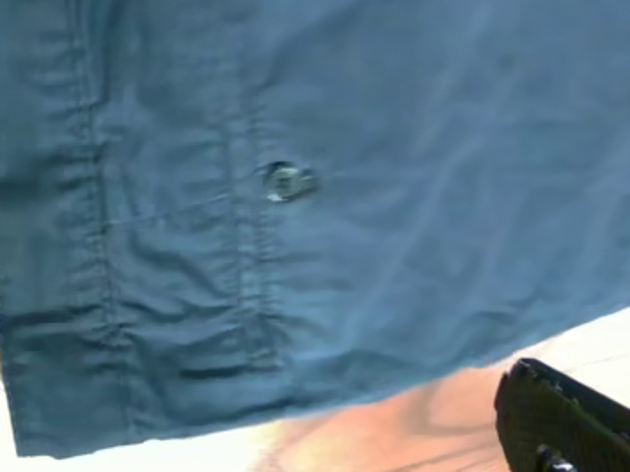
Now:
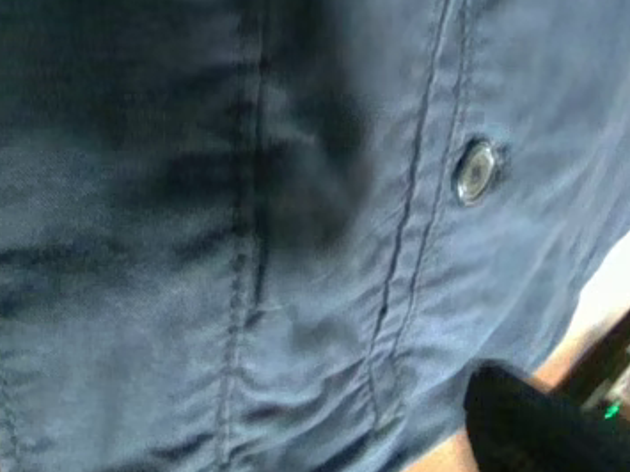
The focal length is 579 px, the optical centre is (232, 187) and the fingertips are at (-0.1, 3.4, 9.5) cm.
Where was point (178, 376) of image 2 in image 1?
[69, 255]
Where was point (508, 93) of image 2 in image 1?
[296, 136]
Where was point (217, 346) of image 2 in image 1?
[88, 241]
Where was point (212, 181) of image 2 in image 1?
[74, 157]
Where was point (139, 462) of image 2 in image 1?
[59, 310]
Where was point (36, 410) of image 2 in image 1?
[2, 257]
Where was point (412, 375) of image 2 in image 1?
[283, 336]
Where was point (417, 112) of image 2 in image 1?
[219, 142]
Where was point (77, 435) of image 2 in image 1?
[24, 281]
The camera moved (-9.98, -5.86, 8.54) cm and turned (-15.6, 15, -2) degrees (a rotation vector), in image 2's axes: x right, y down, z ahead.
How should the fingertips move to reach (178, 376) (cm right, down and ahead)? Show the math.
Same point in image 1: (69, 255)
Lens distortion: small
With the camera's turn undone = (69, 255) rotated by (15.6, -15, 2) degrees = (-115, 85)
Disparity in x = -115 - 178 = -293 px
Pixels from centre = -115 - 232 = -347 px
Depth = (focal length · move right - pixels from centre · move ahead) / disparity = (579 · (-9.98) - (-347) · 8.54) / (-293) = (-5778.42 - (-2963.38)) / (-293) = -2815.04 / (-293) = 9.6 cm
Right of the camera = (x - centre x) · depth / focal length = (178 - 232) · 9.6 / 579 = -0.9 cm
Down from the camera = (y - centre y) · depth / focal length = (376 - 187) · 9.6 / 579 = 3.1 cm
From the fingertips = (right, down, depth) - fingertips = (-0.9, 3.1, 9.6) - (-0.1, 3.4, 9.5) = (-0.8, -0.3, 0.1) cm
If I closed now, would that point be between the fingertips? yes
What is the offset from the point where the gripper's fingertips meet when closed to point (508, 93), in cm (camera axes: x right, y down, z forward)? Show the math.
Same point in image 1: (296, 136)
Lens distortion: small
With the camera's turn undone = (296, 136) rotated by (15.6, -15, 2) degrees = (147, -33)
Disparity in x = 147 - 508 = -361 px
Pixels from centre = 147 - 232 = -85 px
Depth = (focal length · move right - pixels from centre · move ahead) / disparity = (579 · (-9.98) - (-85) · 8.54) / (-361) = (-5778.42 - (-725.9)) / (-361) = -5052.52 / (-361) = 14.0 cm
Right of the camera = (x - centre x) · depth / focal length = (508 - 232) · 14.0 / 579 = 6.7 cm
Down from the camera = (y - centre y) · depth / focal length = (93 - 187) · 14.0 / 579 = -2.3 cm
From the fingertips = (right, down, depth) - fingertips = (6.7, -2.3, 14.0) - (-0.1, 3.4, 9.5) = (6.8, -5.7, 4.5) cm
If I closed now, would that point be between the fingertips? no
